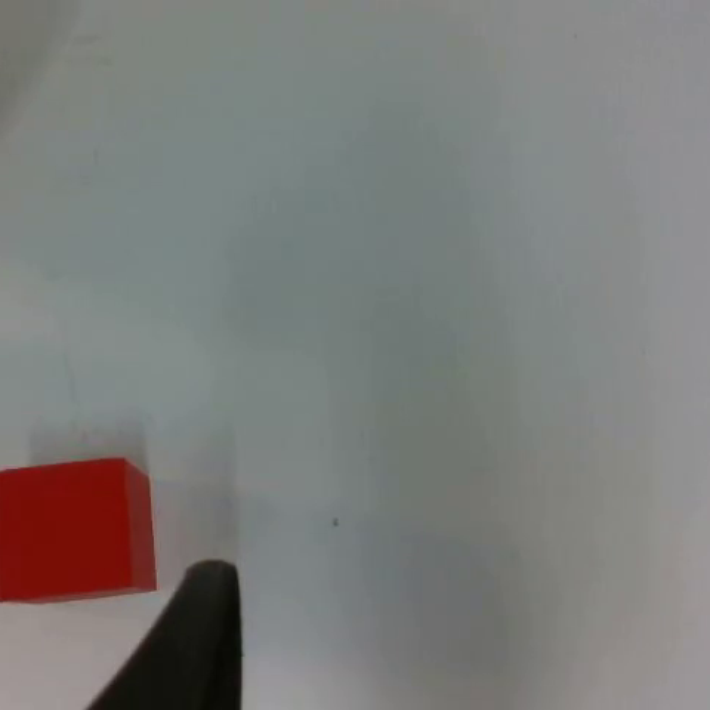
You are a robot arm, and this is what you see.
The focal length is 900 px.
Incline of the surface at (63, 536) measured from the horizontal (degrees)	1 deg
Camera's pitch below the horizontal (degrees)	72 deg
